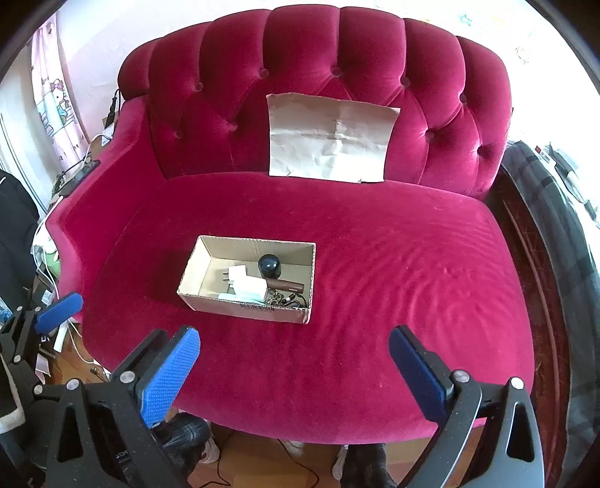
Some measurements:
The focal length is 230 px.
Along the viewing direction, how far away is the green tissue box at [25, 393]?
not visible

Estimate depth: the red velvet sofa seat at [413, 263].
around 413mm

Of the point at [374, 122] and the brown cylinder at [287, 287], which lies nearer to the camera?
the brown cylinder at [287, 287]

Find a dark round ball. Give the pixel, then the depth in mm.
[269, 264], 383mm

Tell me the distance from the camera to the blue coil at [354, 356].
blue coil not found

